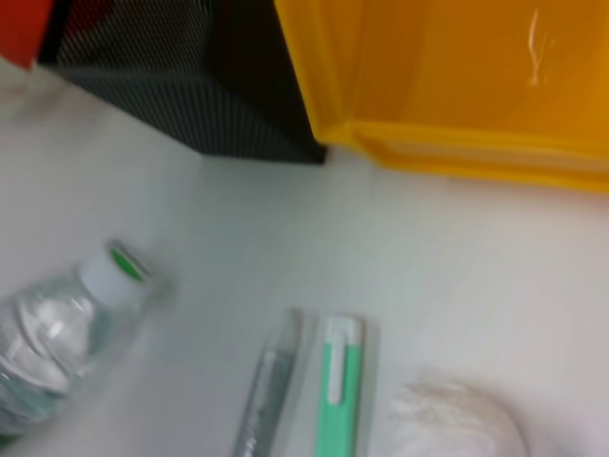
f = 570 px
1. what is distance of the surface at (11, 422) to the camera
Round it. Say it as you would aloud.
twenty-nine centimetres
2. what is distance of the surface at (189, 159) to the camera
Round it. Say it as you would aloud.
thirty-one centimetres
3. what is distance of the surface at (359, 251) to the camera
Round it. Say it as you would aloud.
twenty-six centimetres
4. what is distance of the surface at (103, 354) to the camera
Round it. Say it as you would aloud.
thirty-one centimetres
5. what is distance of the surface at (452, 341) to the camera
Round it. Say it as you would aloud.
twenty-four centimetres
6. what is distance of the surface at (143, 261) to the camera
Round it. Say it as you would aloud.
thirty centimetres
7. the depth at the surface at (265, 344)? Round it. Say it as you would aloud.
twenty-seven centimetres
